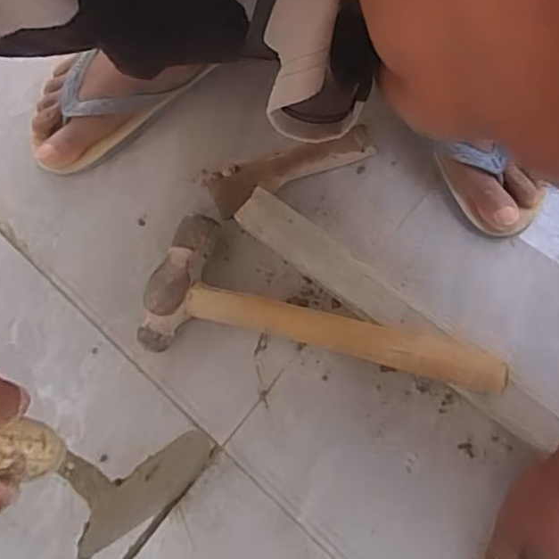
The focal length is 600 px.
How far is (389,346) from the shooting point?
0.47 metres

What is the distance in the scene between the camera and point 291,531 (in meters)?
0.51

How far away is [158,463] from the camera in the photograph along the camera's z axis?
423 millimetres

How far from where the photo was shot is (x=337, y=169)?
586 millimetres

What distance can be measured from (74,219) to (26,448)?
30.3 centimetres

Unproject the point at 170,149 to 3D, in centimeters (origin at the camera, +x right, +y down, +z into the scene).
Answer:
(-10.7, -13.7, 61.3)

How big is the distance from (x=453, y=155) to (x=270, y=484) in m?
0.32

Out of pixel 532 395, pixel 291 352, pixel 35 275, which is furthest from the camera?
pixel 35 275

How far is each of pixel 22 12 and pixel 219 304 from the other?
0.973ft

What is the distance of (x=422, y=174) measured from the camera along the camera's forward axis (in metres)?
0.57

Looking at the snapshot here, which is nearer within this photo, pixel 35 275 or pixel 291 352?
pixel 291 352

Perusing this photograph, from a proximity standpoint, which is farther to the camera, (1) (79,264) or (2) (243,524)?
(1) (79,264)

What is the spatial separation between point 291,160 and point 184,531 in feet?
1.05

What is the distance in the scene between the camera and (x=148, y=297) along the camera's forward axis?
543 millimetres

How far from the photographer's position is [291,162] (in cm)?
58.2

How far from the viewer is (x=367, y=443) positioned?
523 millimetres

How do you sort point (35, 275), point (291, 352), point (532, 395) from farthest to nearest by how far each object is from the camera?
point (35, 275), point (291, 352), point (532, 395)

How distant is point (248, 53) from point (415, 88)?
8.45 inches

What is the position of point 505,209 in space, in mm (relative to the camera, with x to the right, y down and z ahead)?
(207, -65, 523)

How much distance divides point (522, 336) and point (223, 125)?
0.35m

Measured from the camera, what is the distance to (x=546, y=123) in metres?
0.18

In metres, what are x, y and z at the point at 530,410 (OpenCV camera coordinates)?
(0.195, 0.096, 0.471)
